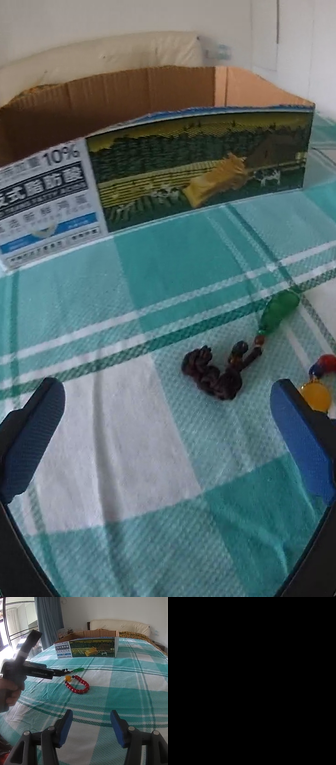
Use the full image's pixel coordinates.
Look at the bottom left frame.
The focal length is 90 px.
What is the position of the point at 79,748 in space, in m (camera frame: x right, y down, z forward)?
(-0.009, 0.098, 0.100)

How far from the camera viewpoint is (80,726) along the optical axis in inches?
5.15

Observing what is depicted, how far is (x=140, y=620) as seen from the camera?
1.60 metres

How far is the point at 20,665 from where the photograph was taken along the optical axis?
0.14 meters

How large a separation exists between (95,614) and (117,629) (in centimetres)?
75.0

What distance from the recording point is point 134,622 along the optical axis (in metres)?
1.64

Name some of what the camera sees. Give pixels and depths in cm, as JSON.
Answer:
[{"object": "cream headboard", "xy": [119, 626], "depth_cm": 180.5}]

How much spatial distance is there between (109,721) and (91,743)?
0.05m

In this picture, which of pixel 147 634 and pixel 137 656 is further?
pixel 147 634

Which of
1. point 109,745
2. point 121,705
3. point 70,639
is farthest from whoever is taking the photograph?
point 70,639

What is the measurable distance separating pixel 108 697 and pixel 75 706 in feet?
0.23

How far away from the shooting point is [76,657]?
37.6cm

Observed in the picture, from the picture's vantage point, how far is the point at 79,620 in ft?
7.04

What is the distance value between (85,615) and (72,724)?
2.71 metres

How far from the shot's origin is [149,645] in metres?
0.46

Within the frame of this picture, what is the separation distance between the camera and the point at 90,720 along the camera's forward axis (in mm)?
138

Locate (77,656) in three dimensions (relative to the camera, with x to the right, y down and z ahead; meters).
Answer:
(-0.027, -0.107, 0.369)

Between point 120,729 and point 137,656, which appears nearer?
point 120,729
